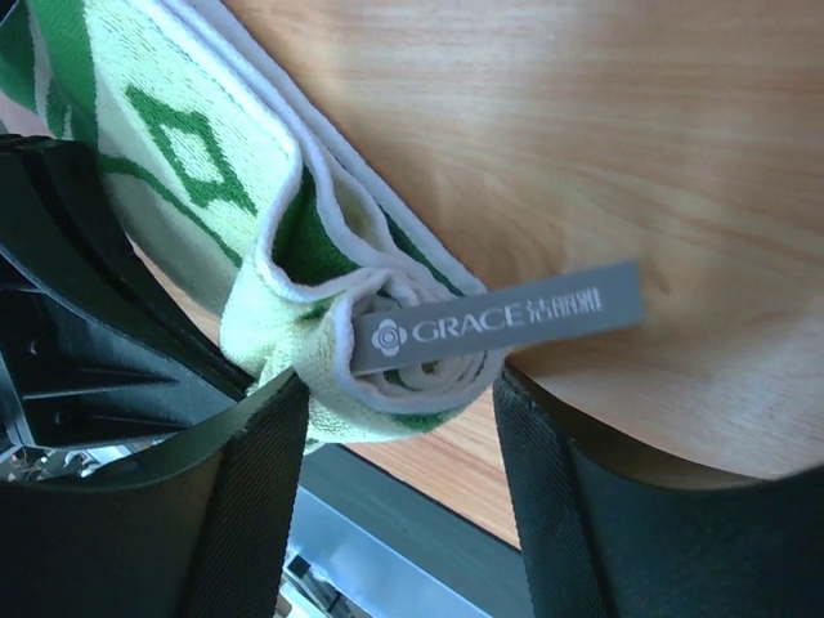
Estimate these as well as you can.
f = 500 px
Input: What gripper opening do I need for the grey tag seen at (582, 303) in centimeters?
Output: 1.1cm
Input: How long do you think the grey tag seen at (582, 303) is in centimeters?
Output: 5.9cm
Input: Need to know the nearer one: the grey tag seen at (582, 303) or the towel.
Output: the grey tag
